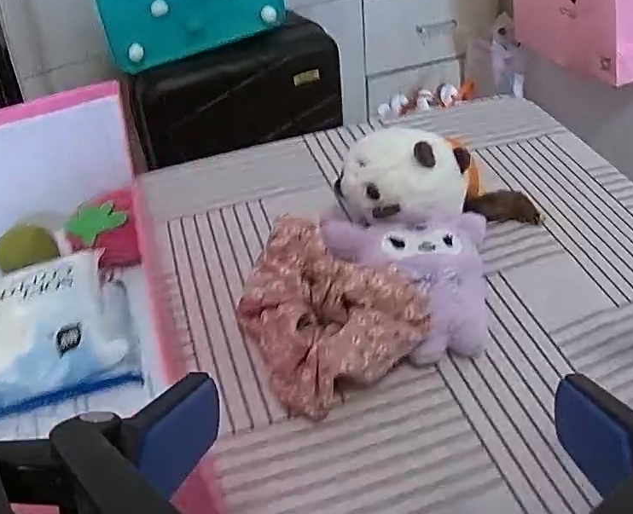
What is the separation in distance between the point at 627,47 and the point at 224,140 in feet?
2.271

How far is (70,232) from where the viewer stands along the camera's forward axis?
41.9cm

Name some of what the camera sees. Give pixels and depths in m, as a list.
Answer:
- tissue pack (20, 339): 0.329 m

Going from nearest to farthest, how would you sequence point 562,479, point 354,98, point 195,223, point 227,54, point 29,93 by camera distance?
point 562,479, point 195,223, point 227,54, point 29,93, point 354,98

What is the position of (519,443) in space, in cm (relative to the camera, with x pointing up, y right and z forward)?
(-9.7, 10.3, 30.6)

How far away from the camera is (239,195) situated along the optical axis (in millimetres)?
486

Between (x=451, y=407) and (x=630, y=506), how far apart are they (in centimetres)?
26.7

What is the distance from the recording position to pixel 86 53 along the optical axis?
1.096 m

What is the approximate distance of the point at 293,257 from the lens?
1.153 feet

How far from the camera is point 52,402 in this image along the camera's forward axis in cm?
34.0

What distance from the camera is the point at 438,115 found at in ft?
1.839

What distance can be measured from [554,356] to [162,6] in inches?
32.37

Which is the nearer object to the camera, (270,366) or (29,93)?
(270,366)

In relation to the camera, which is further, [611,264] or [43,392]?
[611,264]

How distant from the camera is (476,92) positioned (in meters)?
1.383

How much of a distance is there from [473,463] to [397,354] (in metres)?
0.069

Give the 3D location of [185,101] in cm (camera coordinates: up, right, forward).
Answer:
(24.8, -21.3, 98.9)

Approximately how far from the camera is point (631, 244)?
41.2 cm
